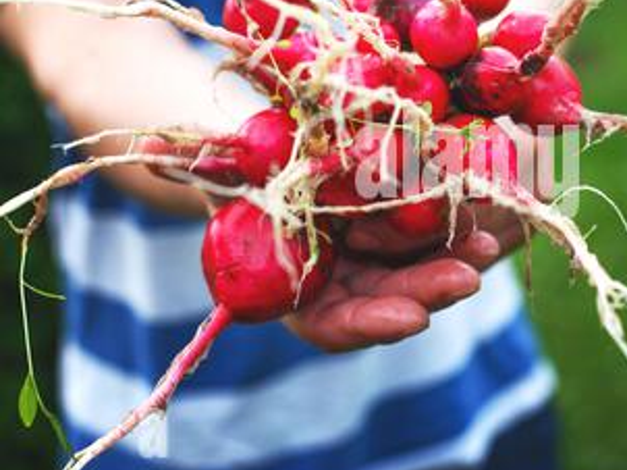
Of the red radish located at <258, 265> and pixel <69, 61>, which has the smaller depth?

The red radish located at <258, 265>

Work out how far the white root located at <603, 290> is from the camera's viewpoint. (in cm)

49 centimetres

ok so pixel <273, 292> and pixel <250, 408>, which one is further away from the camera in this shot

Pixel <250, 408>

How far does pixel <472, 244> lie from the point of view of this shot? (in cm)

54 centimetres

